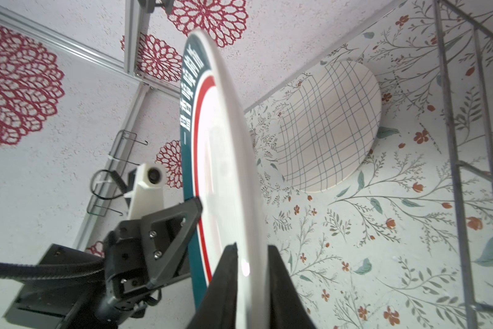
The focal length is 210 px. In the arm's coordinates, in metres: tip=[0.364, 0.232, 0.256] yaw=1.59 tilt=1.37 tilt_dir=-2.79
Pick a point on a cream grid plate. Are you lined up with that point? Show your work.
Cream grid plate: at (328, 126)
Going straight down, the gripper lands at: (481, 298)
Gap right in the image ≈ -0.081 m
Gap up in the image ≈ 0.268 m
Image right, in the arm's axes = (cos(yaw), sin(yaw)) = (cos(1.59), sin(1.59)) = (-0.019, 1.000)
Image up, in the arm's axes = (-sin(yaw), cos(yaw)) = (-1.000, -0.019)
Move = gap right × image right + gap up × image up = -0.081 × (-0.019, 1.000) + 0.268 × (-1.000, -0.019) = (-0.266, -0.086) m
Goal = tip + move = (0.364, 0.232) + (-0.266, -0.086) = (0.098, 0.146) m
Length of the move = √((-0.266)² + (-0.086)²) = 0.280 m
Lined up (within 0.02 m)? 0.280 ≥ 0.02, so no
